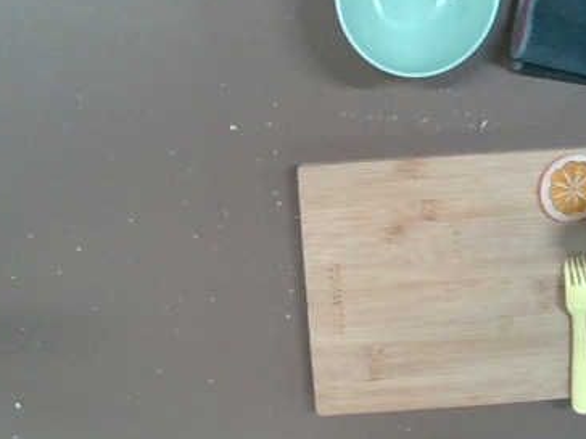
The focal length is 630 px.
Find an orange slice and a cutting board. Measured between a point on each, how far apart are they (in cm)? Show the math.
Orange slice: at (572, 187), depth ≈ 52.6 cm
Cutting board: at (433, 254), depth ≈ 54.5 cm
Gap in the image plane ≈ 12.8 cm
Depth gap = 54.5 − 52.6 = 1.9 cm
Straight-line distance = √(gap in the image plane² + depth gap²) = √(12.8² + 1.9²) = 12.9 cm
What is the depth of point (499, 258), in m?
0.55
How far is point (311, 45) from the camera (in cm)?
50.9
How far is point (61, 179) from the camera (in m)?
0.54
